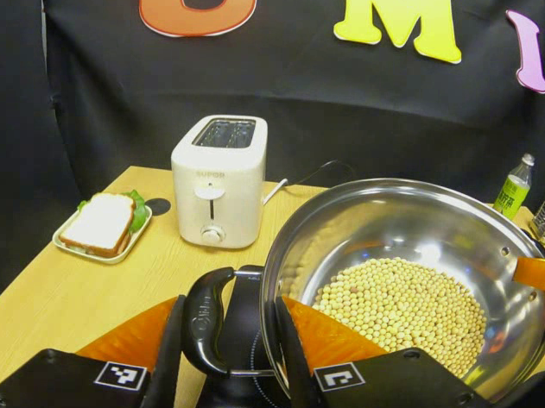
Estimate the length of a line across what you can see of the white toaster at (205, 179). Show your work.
Actual size: about 10.9 cm
Opposite edges: (174, 177), (262, 183)
Size in the image = sqrt((262 - 174)^2 + (183 - 177)^2) = 88 px
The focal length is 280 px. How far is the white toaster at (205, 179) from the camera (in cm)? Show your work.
Distance = focal length * actual size / size in the image = 280 * 10.9 / 88 = 34.7 cm
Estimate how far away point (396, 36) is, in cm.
46.4
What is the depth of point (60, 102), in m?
0.566
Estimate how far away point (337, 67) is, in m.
0.527
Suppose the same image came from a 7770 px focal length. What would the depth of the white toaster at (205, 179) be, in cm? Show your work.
Distance = focal length * actual size / size in the image = 7770 * 10.9 / 88 = 962.4 cm
